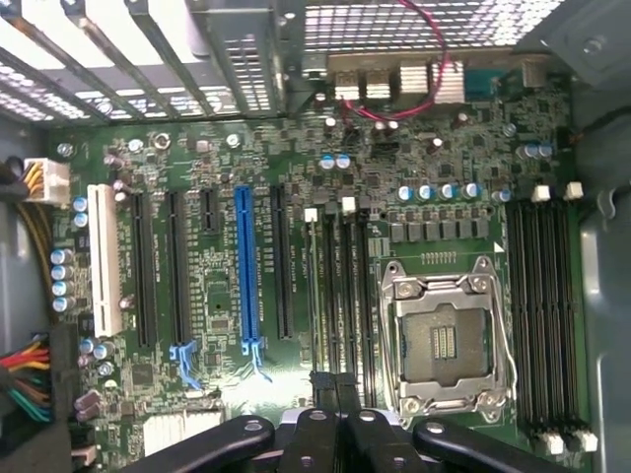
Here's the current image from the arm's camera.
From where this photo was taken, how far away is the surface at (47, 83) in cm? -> 17.4
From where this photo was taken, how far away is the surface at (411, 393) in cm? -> 23.0
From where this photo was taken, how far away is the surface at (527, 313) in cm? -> 23.7
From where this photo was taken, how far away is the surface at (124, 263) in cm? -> 23.0
